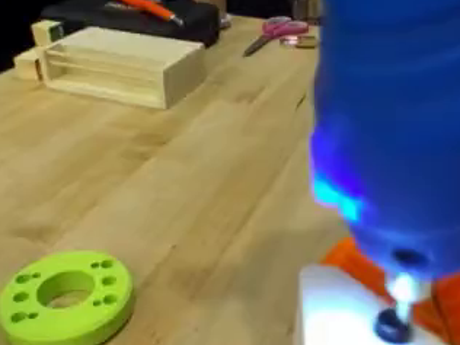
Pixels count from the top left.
[request] If you measured the pale wooden slotted box with a tape, what would you get along its longest side?
[reply] 214 mm
[request] Guess how far the pale wooden slotted box is from the lens.
[reply] 660 mm
